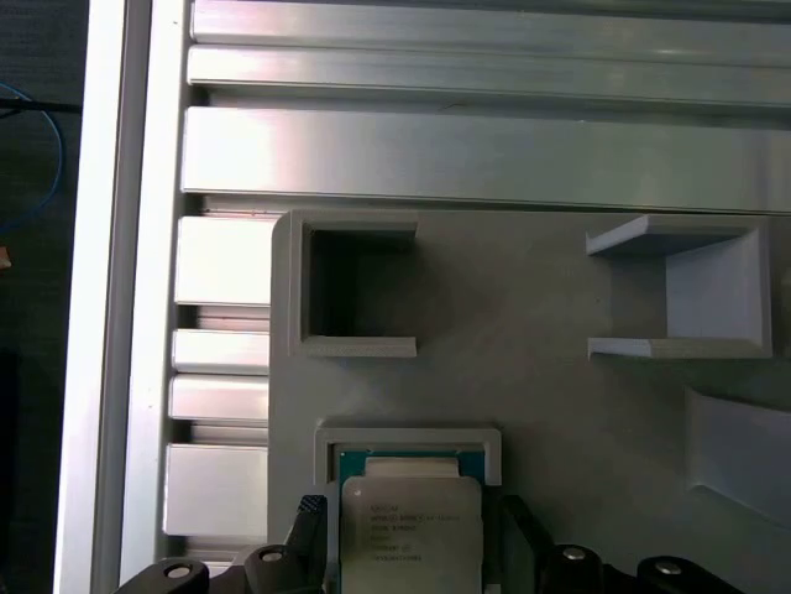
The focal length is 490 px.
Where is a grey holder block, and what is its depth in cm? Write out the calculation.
Location: (714, 256)
Edge pixels: (678, 215), (678, 358)
Apparent span = 358 - 215 = 143 px
True span ~ 3.8 cm
Distance from the camera = focal length * true span / apparent span = 490 * 3.8 / 143 = 13.0 cm
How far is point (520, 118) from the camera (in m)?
0.175
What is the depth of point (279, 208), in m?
0.175
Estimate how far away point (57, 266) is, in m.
1.024
